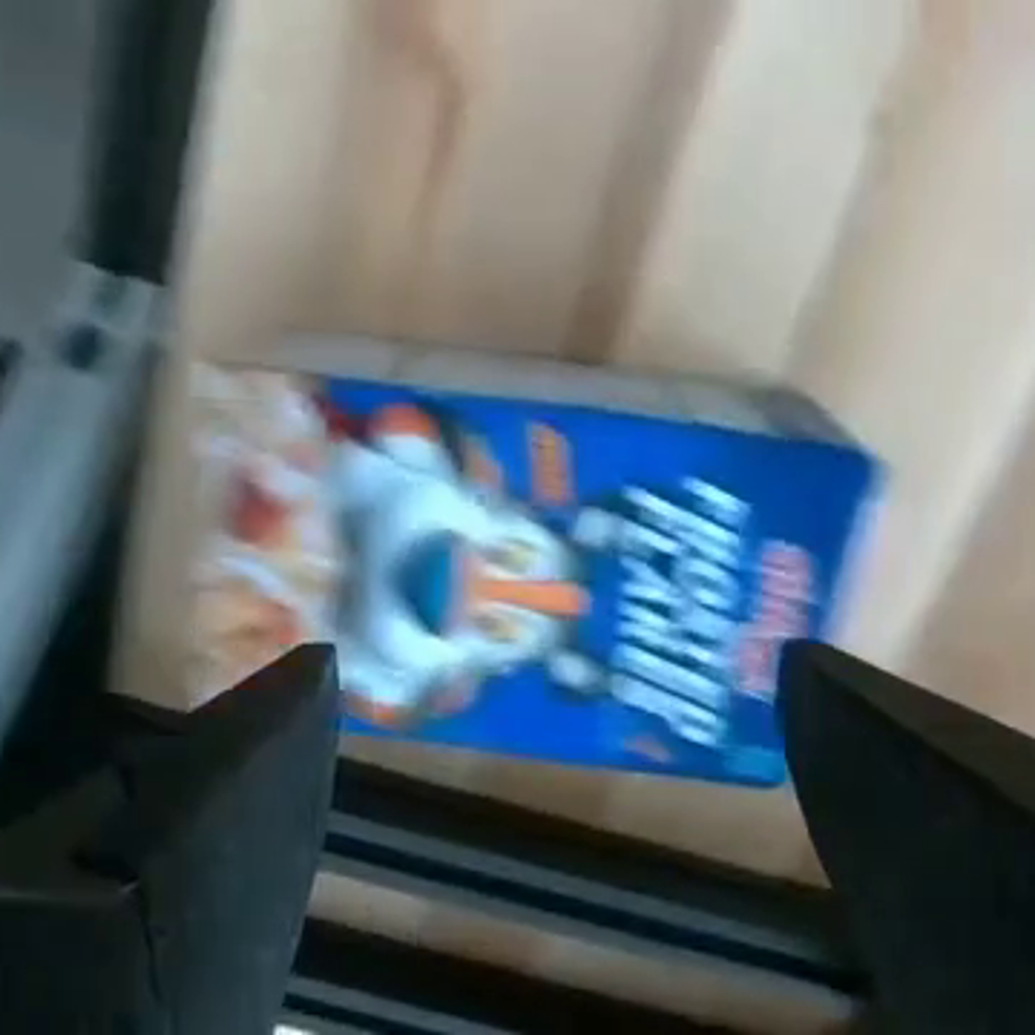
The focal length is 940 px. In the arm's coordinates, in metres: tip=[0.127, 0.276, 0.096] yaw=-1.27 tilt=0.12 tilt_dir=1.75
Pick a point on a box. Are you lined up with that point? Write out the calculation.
Box: at (550, 533)
Where the gripper would land: (575, 526)
Error right in the image ≈ -0.004 m
Error up in the image ≈ -0.001 m
Image right, in the arm's axes = (cos(yaw), sin(yaw)) = (cos(-1.27), sin(-1.27)) = (0.296, -0.955)
Image up, in the arm's axes = (-sin(yaw), cos(yaw)) = (0.955, 0.296)
Move = error right * image right + error up * image up = -0.004 * (0.296, -0.955) + (-0.001) * (0.955, 0.296) = (-0.002, 0.004) m
Target = tip + move = (0.127, 0.276) + (-0.002, 0.004) = (0.125, 0.280) m
Length of the move = sqrt((-0.002)^2 + 0.004^2) = 0.004 m
Lined up (within 0.02 m)? 0.004 < 0.02, so yes
